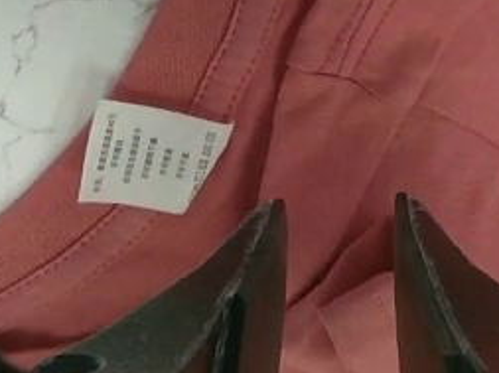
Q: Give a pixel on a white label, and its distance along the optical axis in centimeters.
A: (156, 158), 18.9 cm
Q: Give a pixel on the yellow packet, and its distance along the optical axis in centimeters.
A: Not found.
